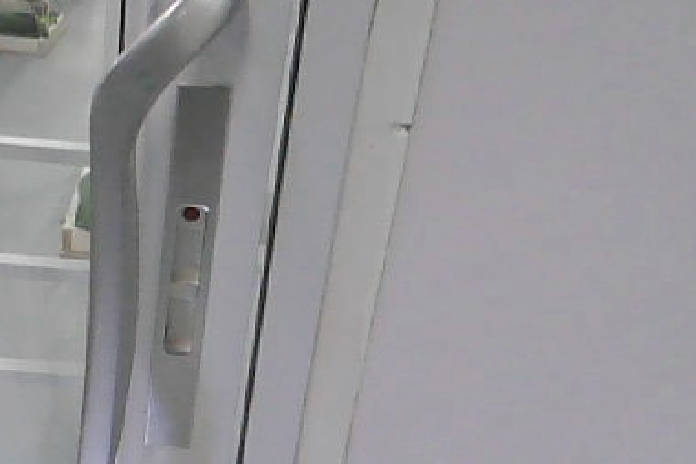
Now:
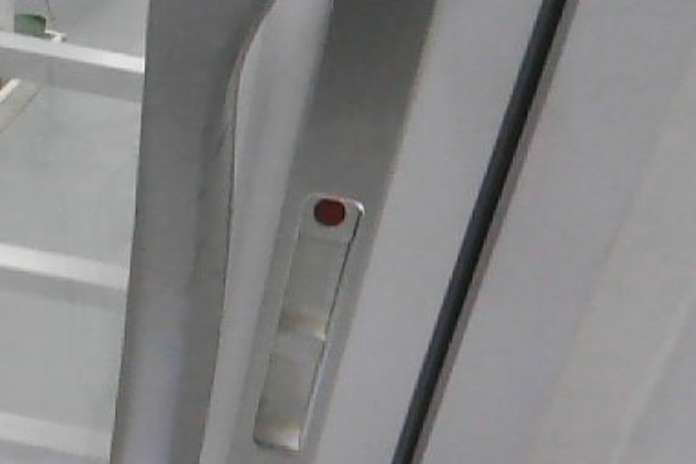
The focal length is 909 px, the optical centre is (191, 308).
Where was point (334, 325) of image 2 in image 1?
[202, 276]
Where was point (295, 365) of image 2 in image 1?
[183, 302]
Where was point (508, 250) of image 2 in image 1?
[287, 225]
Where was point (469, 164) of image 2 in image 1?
[259, 181]
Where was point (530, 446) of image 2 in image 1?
[319, 336]
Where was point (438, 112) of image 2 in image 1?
[239, 156]
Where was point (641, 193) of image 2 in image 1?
[348, 189]
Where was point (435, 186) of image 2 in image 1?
[243, 194]
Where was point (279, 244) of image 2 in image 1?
[166, 234]
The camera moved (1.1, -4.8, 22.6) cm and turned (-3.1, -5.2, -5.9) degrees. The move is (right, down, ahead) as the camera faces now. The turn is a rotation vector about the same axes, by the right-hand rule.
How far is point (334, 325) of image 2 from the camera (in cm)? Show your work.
In image 1: (202, 276)
Lens distortion: small
Without the rotation = (202, 276) rotated by (3.1, 5.2, 5.9) degrees = (291, 232)
Parallax in y = 232 - 325 = -93 px
Pixels from centre = 232 - 308 = -76 px
Depth = (focal length × move down - pixels from centre × move ahead) / parallax = (909 × (-4.8) - (-76) × 22.6) / (-93) = (-4363.2 - (-1717.6)) / (-93) = -2645.6 / (-93) = 28.4 cm
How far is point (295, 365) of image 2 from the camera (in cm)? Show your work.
In image 1: (183, 302)
Lens distortion: small
Without the rotation = (183, 302) rotated by (3.1, 5.2, 5.9) degrees = (269, 256)
Parallax in y = 256 - 365 = -109 px
Pixels from centre = 256 - 308 = -52 px
Depth = (focal length × move down - pixels from centre × move ahead) / parallax = (909 × (-4.8) - (-52) × 22.6) / (-109) = (-4363.2 - (-1175.2)) / (-109) = -3188 / (-109) = 29.2 cm
